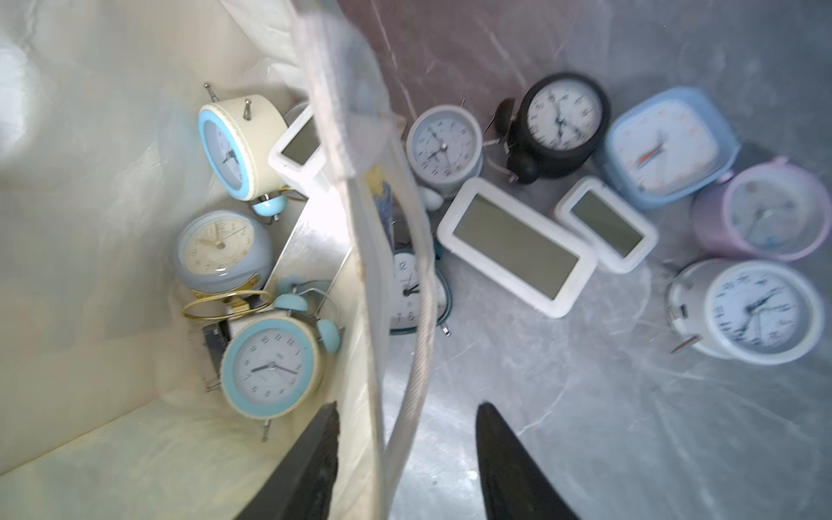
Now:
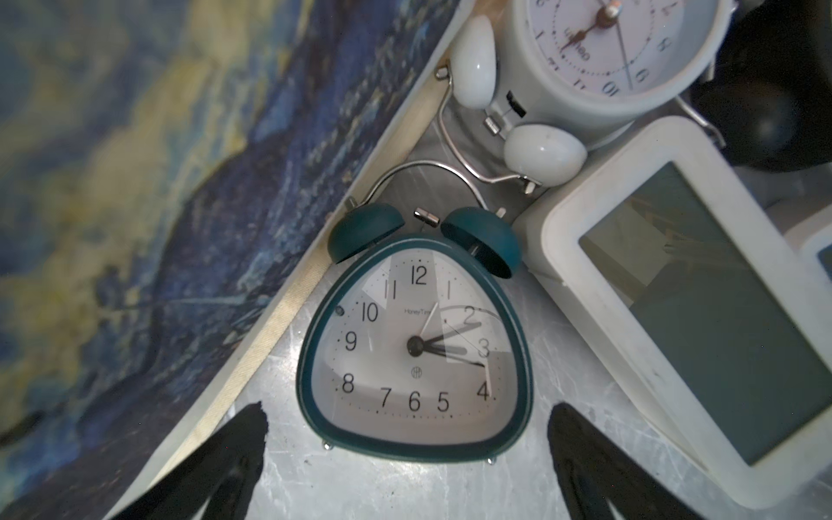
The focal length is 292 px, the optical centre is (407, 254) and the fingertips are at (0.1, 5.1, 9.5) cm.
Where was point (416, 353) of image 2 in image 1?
[407, 295]
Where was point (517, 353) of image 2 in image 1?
[441, 283]
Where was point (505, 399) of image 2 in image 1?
[442, 301]
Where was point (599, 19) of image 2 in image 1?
[440, 148]
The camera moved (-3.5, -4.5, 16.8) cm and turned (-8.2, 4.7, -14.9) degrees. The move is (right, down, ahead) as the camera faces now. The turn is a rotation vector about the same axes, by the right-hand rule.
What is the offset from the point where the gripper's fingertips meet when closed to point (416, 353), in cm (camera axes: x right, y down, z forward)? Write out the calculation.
Same point in image 1: (407, 295)
Lens distortion: small
Corrected for the turn = (407, 295) rotated by (8.2, -4.7, 14.9) degrees = (378, 249)
Disparity in y = 249 - 353 = -104 px
Pixels from centre = 249 - 254 = -5 px
Depth = (focal length * move down - pixels from centre * move ahead) / disparity = (292 * (-4.5) - (-5) * 16.8) / (-104) = (-1314 - (-84)) / (-104) = -1230 / (-104) = 11.8 cm
Right of the camera ≈ 0.3 cm
Down from the camera ≈ 3.7 cm
From the fingertips = (right, down, depth) - fingertips = (0.3, 3.7, 11.8) - (0.1, 5.1, 9.5) = (0.2, -1.4, 2.3) cm
Would the fingertips close on that exact spot? no
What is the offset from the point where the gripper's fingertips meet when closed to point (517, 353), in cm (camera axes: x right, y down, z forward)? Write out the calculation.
Same point in image 1: (441, 283)
Lens distortion: small
Corrected for the turn = (441, 283) rotated by (8.2, -4.7, 14.9) degrees = (414, 246)
Disparity in y = 246 - 353 = -107 px
Pixels from centre = 246 - 254 = -8 px
Depth = (focal length * move down - pixels from centre * move ahead) / disparity = (292 * (-4.5) - (-8) * 16.8) / (-107) = (-1314 - (-134.4)) / (-107) = -1179.6 / (-107) = 11.0 cm
Right of the camera ≈ 4.1 cm
Down from the camera ≈ 3.5 cm
From the fingertips = (right, down, depth) - fingertips = (4.1, 3.5, 11.0) - (0.1, 5.1, 9.5) = (4.0, -1.6, 1.5) cm
Would the fingertips close on that exact spot? no
